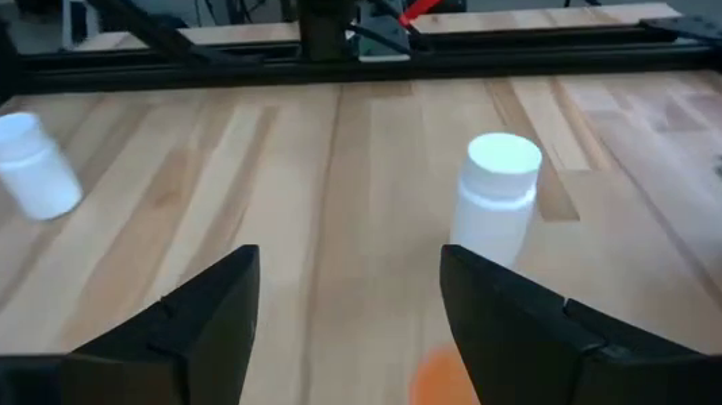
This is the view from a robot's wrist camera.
The white cap at pixel x=499, y=174 would end up on which side, left or right, if the picture were turned through 360°?
Right.
If the picture were mirrored horizontally, on which side of the bottle at pixel x=30, y=166 would the white cap at pixel x=499, y=174 show up, left or right?
Left.
